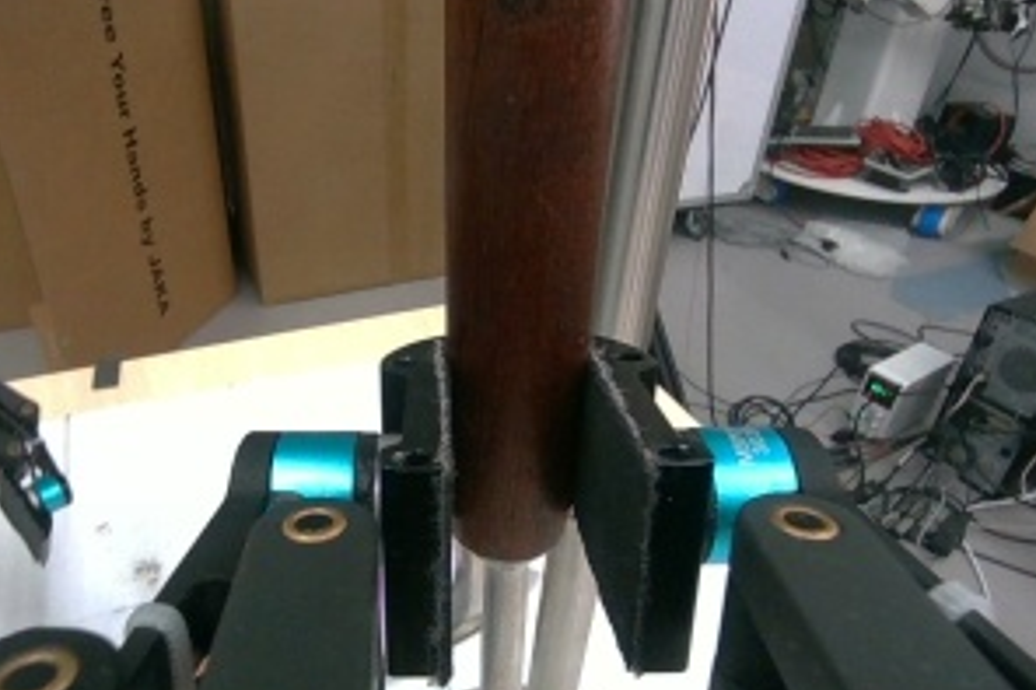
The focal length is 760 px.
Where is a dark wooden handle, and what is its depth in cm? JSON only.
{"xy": [533, 5], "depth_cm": 7.6}
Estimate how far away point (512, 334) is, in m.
0.092
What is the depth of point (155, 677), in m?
0.061
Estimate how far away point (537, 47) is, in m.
0.077
